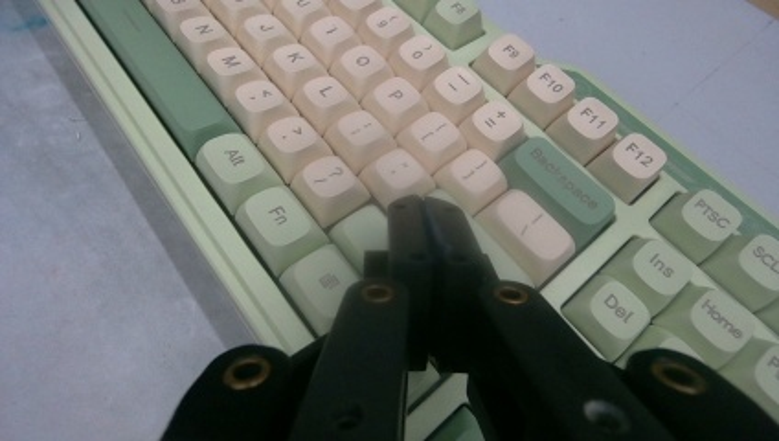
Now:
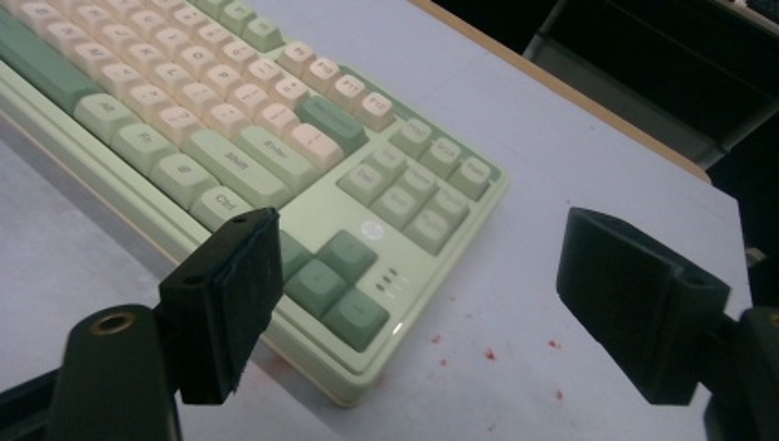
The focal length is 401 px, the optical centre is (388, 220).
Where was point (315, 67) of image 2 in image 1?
[534, 80]
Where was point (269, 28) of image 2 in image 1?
[467, 11]
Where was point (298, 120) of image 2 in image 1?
[506, 182]
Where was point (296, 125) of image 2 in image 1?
[503, 194]
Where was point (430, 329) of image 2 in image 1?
out of view
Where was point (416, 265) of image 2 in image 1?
out of view
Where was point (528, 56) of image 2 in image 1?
out of view
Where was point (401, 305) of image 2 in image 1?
out of view
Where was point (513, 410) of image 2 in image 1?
out of view
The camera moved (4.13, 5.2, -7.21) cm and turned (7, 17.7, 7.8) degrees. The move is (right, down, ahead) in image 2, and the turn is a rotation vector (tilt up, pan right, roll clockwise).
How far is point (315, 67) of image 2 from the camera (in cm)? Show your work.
In image 1: (534, 80)
Lens distortion: small
With the camera's turn undone = (534, 80) rotated by (-7, -17.7, -7.8) degrees = (387, 130)
Disparity in x = 387 - 315 = 72 px
Pixels from centre = 387 - 388 = -1 px
Depth = (focal length * move right - pixels from centre * move ahead) / disparity = (401 * 4.13 - (-1) * (-7.21)) / 72 = (1656.13 - 7.21) / 72 = 1648.92 / 72 = 22.9 cm
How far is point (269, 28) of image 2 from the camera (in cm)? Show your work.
In image 1: (467, 11)
Lens distortion: small
With the camera's turn undone = (467, 11) rotated by (-7, -17.7, -7.8) degrees = (317, 70)
Disparity in x = 317 - 269 = 48 px
Pixels from centre = 317 - 388 = -71 px
Depth = (focal length * move right - pixels from centre * move ahead) / disparity = (401 * 4.13 - (-71) * (-7.21)) / 48 = (1656.13 - 511.91) / 48 = 1144.22 / 48 = 23.8 cm
